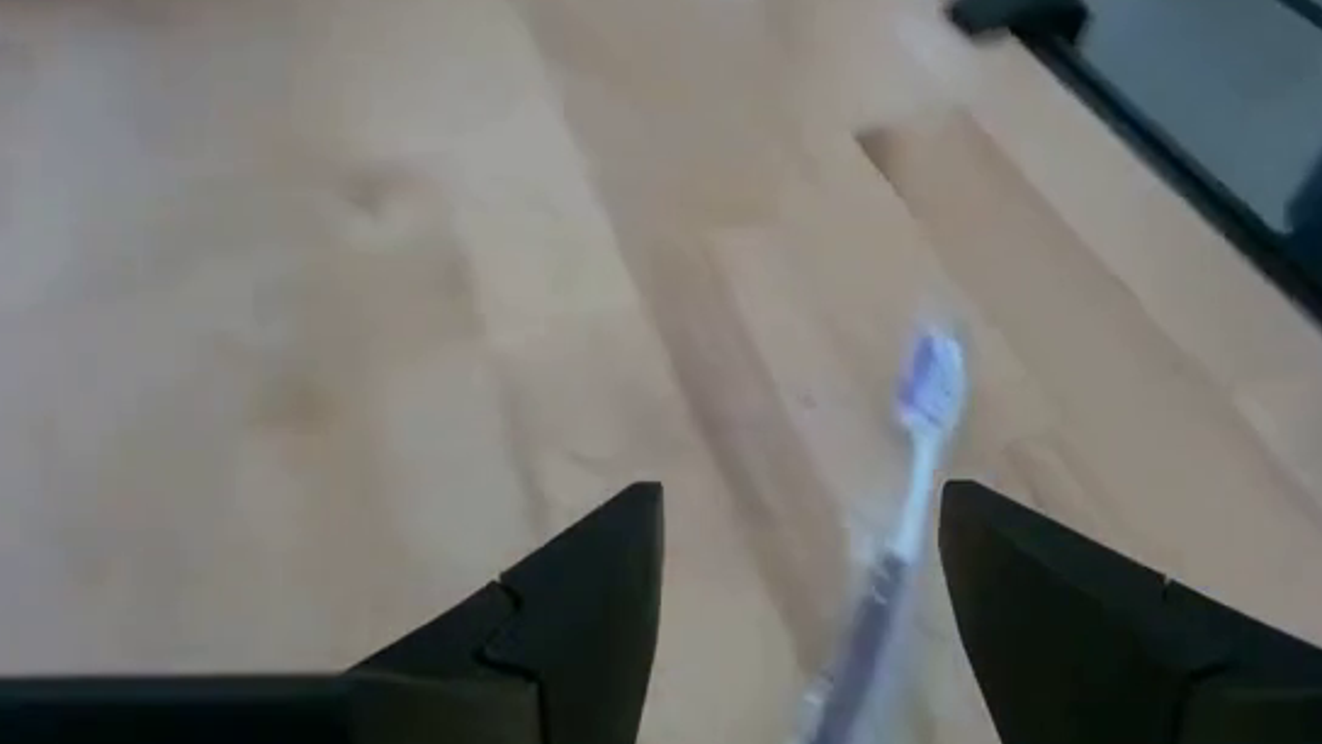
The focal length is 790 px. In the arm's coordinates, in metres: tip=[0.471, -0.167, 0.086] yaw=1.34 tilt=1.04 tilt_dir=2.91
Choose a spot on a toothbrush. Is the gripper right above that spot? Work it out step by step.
Toothbrush: at (873, 633)
Going straight down, the gripper lands at: (774, 695)
Offset right in the picture ≈ 0.023 m
Offset up in the picture ≈ 0.014 m
Picture right, in the arm's axes = (cos(yaw), sin(yaw)) = (cos(1.34), sin(1.34)) = (0.229, 0.973)
Picture up, in the arm's axes = (-sin(yaw), cos(yaw)) = (-0.973, 0.229)
Move = offset right × picture right + offset up × picture up = 0.023 × (0.229, 0.973) + 0.014 × (-0.973, 0.229) = (-0.008, 0.026) m
Goal = tip + move = (0.471, -0.167) + (-0.008, 0.026) = (0.463, -0.141) m
Length of the move = √((-0.008)² + 0.026²) = 0.027 m
Lined up (within 0.02 m)? 0.027 ≥ 0.02, so no
